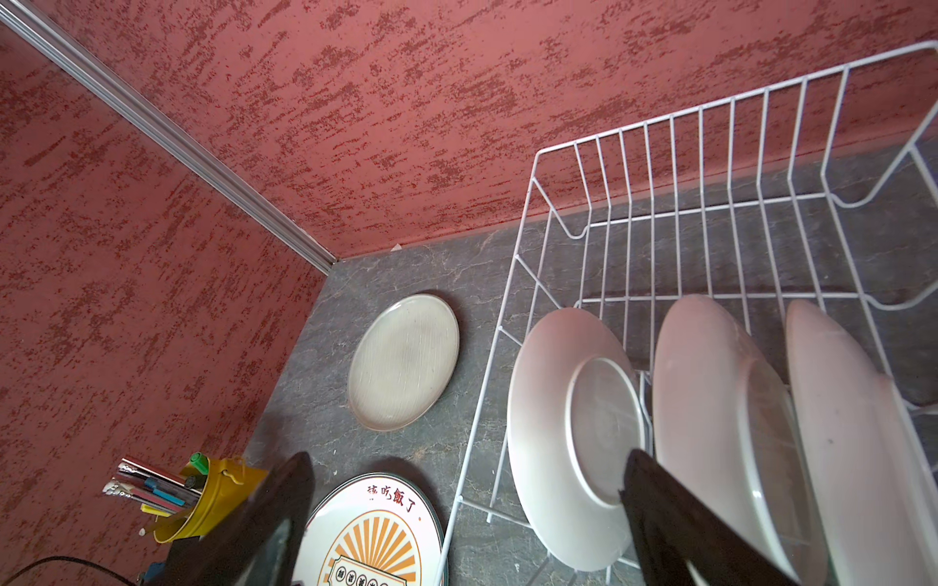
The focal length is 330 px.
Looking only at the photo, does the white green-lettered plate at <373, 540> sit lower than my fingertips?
Yes.

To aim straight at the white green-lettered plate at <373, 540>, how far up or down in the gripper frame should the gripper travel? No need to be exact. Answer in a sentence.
Viewed through the wrist-mounted camera, the white green-lettered plate at <373, 540> is displaced vertically from the gripper's boresight by 0.34 m down.

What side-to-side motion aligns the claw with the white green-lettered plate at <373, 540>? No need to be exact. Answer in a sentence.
Lining my fingers up with the white green-lettered plate at <373, 540> takes a sideways move of 0.11 m to the left.

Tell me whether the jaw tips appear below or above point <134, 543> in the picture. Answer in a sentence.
In the picture, the jaw tips are above point <134, 543>.

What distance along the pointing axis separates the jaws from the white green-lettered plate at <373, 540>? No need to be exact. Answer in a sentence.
Depth-wise, along the approach, the white green-lettered plate at <373, 540> lies in front of the fingers by 0.16 m.

